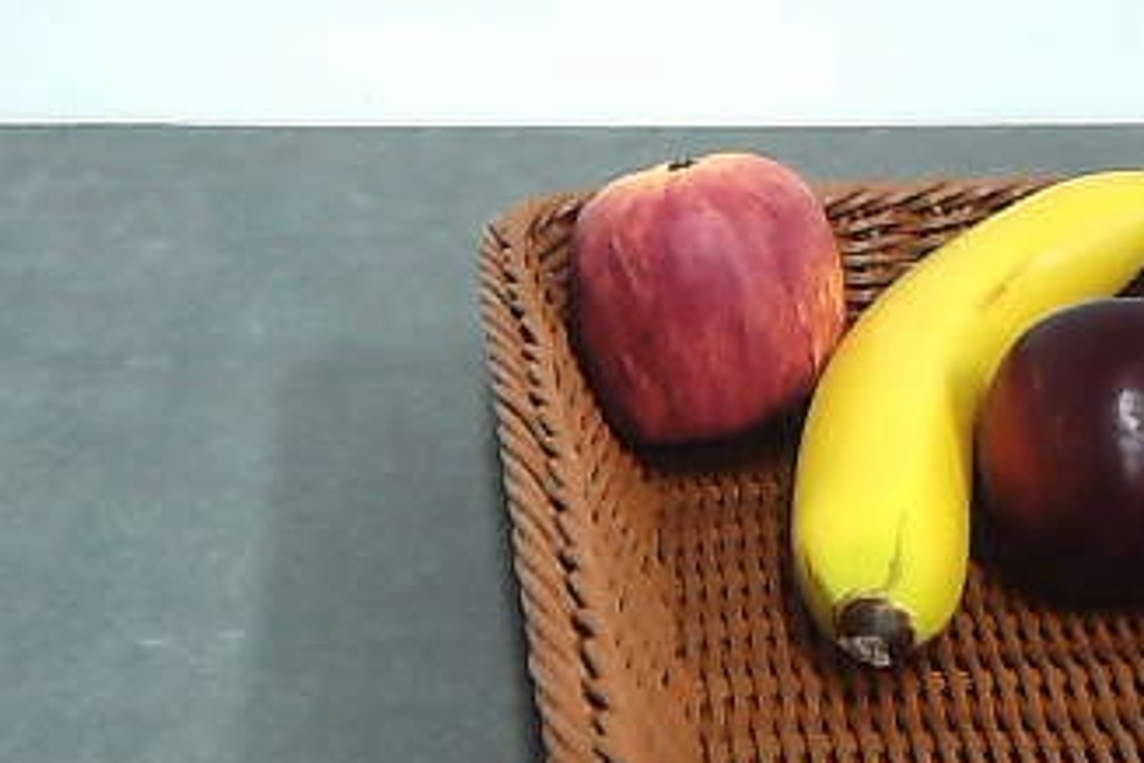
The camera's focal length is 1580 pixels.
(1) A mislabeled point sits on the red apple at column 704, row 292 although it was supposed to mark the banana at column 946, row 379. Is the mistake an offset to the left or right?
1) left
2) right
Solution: 1)
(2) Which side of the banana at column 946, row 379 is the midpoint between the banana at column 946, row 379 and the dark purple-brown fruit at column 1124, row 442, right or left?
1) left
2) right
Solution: 2)
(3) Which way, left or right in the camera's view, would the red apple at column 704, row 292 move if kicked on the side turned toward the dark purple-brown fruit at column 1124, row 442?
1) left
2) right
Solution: 1)
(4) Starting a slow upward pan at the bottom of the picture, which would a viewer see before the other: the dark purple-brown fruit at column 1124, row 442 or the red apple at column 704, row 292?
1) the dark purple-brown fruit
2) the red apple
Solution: 1)
